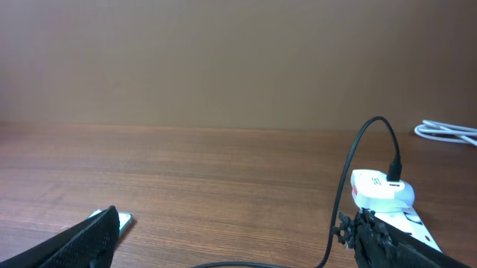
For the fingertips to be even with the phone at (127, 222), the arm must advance 18 centimetres.
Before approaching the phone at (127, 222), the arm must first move 16 centimetres to the left and 19 centimetres down.
